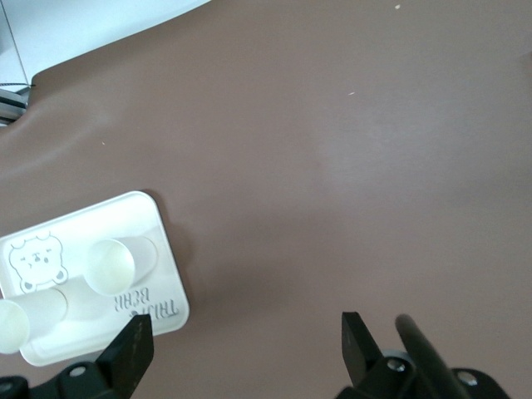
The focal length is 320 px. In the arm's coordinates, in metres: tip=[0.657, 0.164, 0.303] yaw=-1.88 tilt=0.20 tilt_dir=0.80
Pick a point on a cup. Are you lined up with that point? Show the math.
Cup: at (119, 262)
Where the gripper would land: (295, 235)
Offset right in the image ≈ -0.233 m
Offset up in the image ≈ -0.028 m
Image right, in the arm's axes = (cos(yaw), sin(yaw)) = (cos(-1.88), sin(-1.88)) = (-0.304, -0.953)
Image up, in the arm's axes = (-sin(yaw), cos(yaw)) = (0.953, -0.304)
Move = offset right × image right + offset up × image up = -0.233 × (-0.304, -0.953) + (-0.028) × (0.953, -0.304) = (0.044, 0.231) m
New position = tip + move = (0.657, 0.164) + (0.044, 0.231) = (0.701, 0.395) m
Distance to move = √(0.044² + 0.231²) = 0.235 m
Lined up (within 0.02 m)? 0.235 ≥ 0.02, so no
